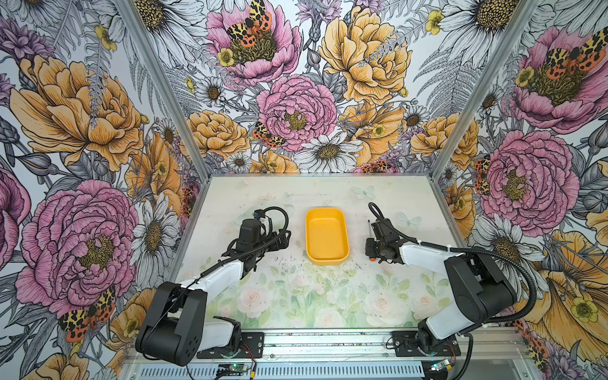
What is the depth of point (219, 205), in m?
1.119
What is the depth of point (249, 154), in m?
1.185
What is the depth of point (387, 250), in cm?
71.7
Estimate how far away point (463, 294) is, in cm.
47.7
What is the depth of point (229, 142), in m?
1.124
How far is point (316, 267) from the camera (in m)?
0.921
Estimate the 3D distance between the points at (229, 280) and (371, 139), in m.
0.860
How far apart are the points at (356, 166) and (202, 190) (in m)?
0.808
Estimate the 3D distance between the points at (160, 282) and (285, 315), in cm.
49.5
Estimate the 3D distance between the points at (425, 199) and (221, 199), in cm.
97.4
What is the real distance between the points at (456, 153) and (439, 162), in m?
0.099
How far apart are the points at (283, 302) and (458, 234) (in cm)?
81.3
